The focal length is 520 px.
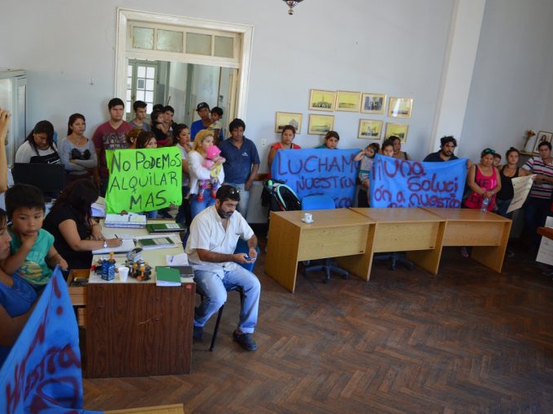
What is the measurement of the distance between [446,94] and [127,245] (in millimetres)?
5808

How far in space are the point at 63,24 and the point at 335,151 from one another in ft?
12.5

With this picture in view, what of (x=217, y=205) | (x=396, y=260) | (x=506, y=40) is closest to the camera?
(x=217, y=205)

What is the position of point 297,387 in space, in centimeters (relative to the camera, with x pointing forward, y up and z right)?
(384, -133, 15)

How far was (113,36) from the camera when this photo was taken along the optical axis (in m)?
6.31

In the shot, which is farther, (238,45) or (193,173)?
(238,45)

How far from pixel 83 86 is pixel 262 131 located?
2407 mm

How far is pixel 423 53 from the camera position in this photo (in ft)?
25.7

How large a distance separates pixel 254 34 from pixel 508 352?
4850mm

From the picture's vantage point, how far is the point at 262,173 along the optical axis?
24.6 ft

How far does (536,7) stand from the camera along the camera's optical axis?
8.22 meters

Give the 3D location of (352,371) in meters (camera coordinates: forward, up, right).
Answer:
(4.15, -1.31, 0.60)

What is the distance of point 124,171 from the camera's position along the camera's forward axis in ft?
15.7

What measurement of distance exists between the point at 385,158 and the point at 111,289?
4379mm

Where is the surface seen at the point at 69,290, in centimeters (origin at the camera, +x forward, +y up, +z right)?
(342, -55, -137)

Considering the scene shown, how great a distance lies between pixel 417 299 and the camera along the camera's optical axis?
226 inches

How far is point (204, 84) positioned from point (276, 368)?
8.29 meters

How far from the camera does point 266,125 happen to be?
7295 mm

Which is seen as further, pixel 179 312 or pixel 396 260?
pixel 396 260

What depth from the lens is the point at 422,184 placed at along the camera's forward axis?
23.2 ft

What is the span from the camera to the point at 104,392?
352cm

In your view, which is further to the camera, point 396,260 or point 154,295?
point 396,260

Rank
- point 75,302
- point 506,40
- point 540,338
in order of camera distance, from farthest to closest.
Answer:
point 506,40 > point 540,338 > point 75,302
